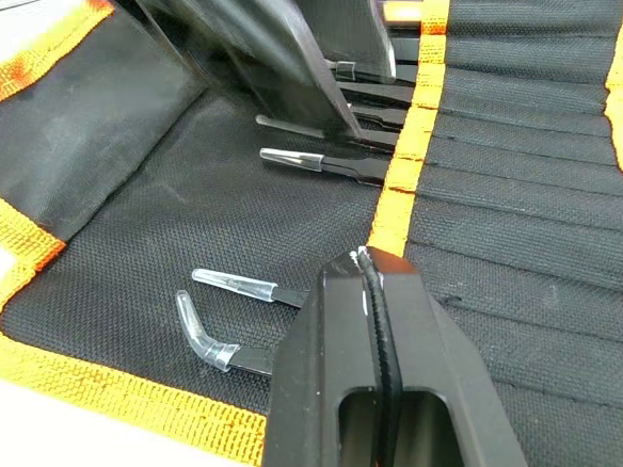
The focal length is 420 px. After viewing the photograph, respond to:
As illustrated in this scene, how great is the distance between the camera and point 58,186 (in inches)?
5.43

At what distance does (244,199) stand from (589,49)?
13.7 centimetres

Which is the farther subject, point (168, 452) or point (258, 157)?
point (258, 157)

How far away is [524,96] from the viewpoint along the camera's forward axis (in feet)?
0.48

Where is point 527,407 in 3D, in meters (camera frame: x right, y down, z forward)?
(0.043, 0.035, 0.082)

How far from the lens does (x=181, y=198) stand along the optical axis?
0.13 meters

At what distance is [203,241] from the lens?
0.391ft

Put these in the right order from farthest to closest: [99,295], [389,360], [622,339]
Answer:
[99,295] → [622,339] → [389,360]

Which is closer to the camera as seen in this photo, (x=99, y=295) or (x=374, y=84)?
(x=99, y=295)

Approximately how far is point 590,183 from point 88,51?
0.650 feet

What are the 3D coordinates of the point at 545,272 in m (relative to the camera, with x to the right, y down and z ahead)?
(0.057, 0.009, 0.101)

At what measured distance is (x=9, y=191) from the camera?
13.9 centimetres

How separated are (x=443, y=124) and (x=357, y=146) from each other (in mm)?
31

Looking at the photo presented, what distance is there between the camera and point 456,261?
0.10 metres

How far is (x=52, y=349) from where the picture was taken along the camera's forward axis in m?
0.10

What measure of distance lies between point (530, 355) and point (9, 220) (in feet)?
0.49

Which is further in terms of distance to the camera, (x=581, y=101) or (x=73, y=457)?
(x=581, y=101)

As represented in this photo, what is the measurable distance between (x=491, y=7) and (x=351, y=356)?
0.16 m

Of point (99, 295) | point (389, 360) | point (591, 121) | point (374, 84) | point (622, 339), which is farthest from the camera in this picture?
point (374, 84)

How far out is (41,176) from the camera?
5.57 inches

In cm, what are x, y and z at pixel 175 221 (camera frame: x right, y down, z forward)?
(-4.0, -0.4, 12.5)

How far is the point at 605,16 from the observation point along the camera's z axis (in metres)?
0.15

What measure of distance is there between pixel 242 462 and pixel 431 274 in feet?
0.20
